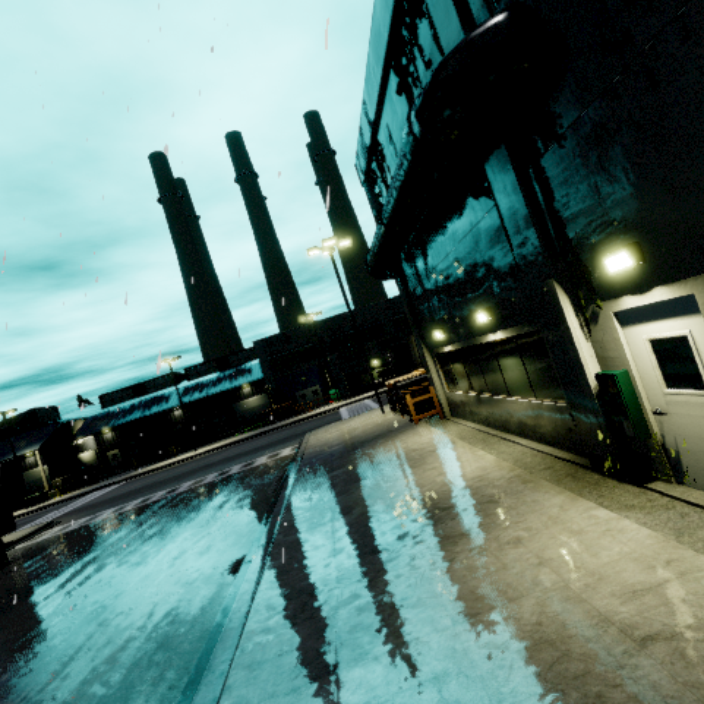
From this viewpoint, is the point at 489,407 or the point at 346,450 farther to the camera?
the point at 346,450

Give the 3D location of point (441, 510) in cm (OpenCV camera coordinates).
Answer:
(157, 273, 820)

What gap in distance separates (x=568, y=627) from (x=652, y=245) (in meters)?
4.13

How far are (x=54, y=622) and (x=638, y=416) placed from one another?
39.2 ft

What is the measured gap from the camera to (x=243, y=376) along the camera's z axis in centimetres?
6112

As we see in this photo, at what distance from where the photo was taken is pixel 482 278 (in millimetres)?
10544

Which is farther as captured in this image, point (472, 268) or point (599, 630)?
point (472, 268)

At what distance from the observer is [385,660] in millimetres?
4674

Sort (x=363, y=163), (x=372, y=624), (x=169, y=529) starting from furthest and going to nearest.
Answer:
1. (x=363, y=163)
2. (x=169, y=529)
3. (x=372, y=624)

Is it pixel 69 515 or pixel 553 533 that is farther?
pixel 69 515

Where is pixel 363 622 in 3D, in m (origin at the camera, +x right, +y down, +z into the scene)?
(0.15, 3.10, 5.49)

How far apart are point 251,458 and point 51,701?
846 inches

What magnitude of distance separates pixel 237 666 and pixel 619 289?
259 inches

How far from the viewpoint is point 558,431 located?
30.4ft

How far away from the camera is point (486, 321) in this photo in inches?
439

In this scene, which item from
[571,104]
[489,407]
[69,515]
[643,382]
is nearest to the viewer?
[571,104]

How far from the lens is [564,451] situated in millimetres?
9303

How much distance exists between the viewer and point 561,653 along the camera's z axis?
3938mm

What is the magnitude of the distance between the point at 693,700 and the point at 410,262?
1453 centimetres

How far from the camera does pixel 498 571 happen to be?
5556mm

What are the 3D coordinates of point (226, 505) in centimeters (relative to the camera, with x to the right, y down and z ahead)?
(-432, 528, 1661)

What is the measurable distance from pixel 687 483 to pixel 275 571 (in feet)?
20.8

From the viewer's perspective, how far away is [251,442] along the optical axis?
131ft
